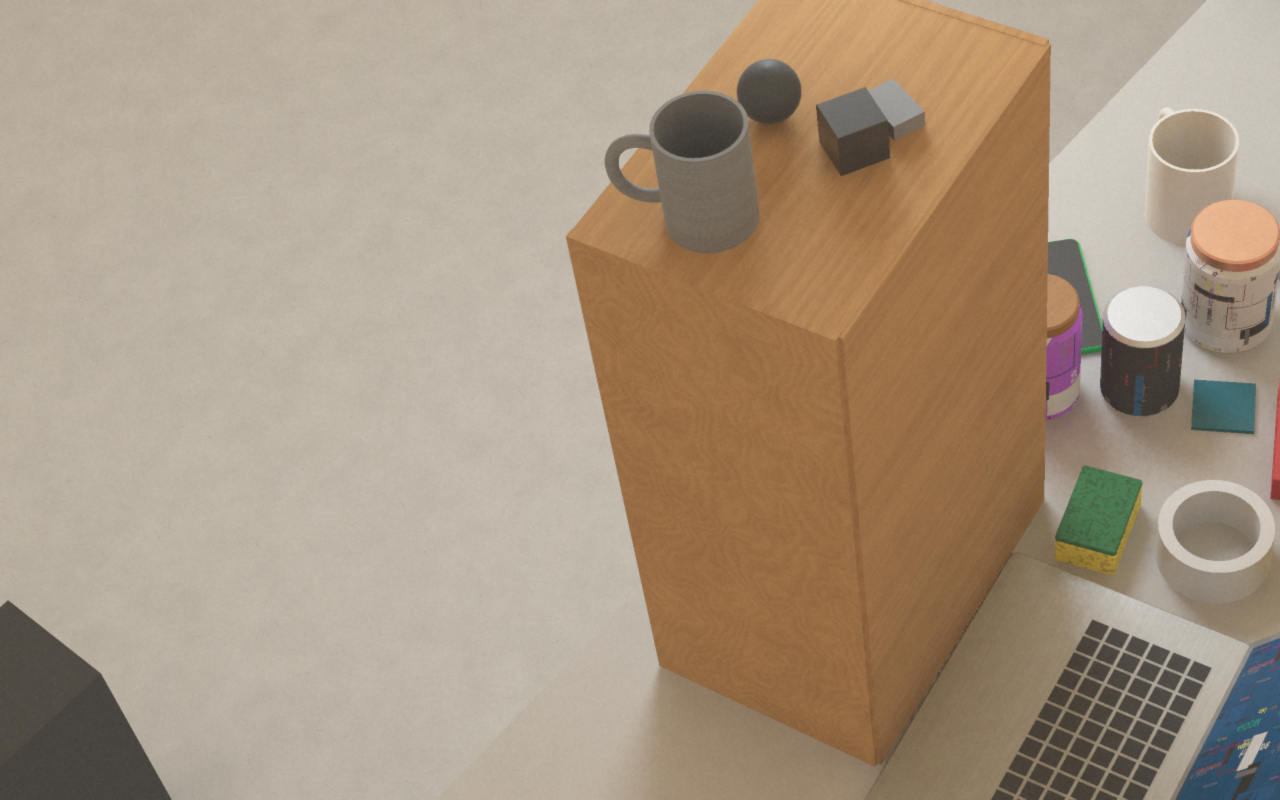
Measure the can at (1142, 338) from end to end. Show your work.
Actual span ≈ 12.5 cm
Edge pixels: (1139, 416), (1145, 286)
Apparent span = sqrt((1145 - 1139)^2 + (416 - 286)^2) = 130 px
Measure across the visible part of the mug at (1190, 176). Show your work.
Actual span ≈ 8.3 cm
Edge pixels: (1147, 174), (1234, 180)
Apparent span = sqrt((1234 - 1147)^2 + (180 - 174)^2) = 87 px
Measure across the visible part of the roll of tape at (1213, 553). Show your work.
Actual span ≈ 11.2 cm
Edge pixels: (1210, 602), (1220, 480)
Apparent span = sqrt((1220 - 1210)^2 + (602 - 480)^2) = 122 px
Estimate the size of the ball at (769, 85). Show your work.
Actual span ≈ 4.6 cm
Edge pixels: (769, 59), (769, 123)
Apparent span = 123 - 59 = 64 px
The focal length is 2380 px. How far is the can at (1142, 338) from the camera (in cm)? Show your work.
Distance = focal length * actual span / apparent span = 2380 * 12.5 / 130 = 228.8 cm
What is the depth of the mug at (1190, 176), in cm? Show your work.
Distance = focal length * actual span / apparent span = 2380 * 8.3 / 87 = 227.1 cm
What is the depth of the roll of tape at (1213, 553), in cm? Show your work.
Distance = focal length * actual span / apparent span = 2380 * 11.2 / 122 = 218.5 cm
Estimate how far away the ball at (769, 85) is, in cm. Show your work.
Distance = focal length * actual span / apparent span = 2380 * 4.6 / 64 = 171.1 cm
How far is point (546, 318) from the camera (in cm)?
358.8
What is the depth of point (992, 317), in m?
1.87
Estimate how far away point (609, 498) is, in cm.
336.2
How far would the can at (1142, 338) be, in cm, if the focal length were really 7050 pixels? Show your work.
Distance = focal length * actual span / apparent span = 7050 * 12.5 / 130 = 677.9 cm
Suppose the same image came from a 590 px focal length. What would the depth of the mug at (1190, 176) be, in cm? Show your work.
Distance = focal length * actual span / apparent span = 590 * 8.3 / 87 = 56.3 cm
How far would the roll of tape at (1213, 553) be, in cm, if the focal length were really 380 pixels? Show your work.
Distance = focal length * actual span / apparent span = 380 * 11.2 / 122 = 34.9 cm
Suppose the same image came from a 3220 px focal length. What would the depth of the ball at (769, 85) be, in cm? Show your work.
Distance = focal length * actual span / apparent span = 3220 * 4.6 / 64 = 231.4 cm
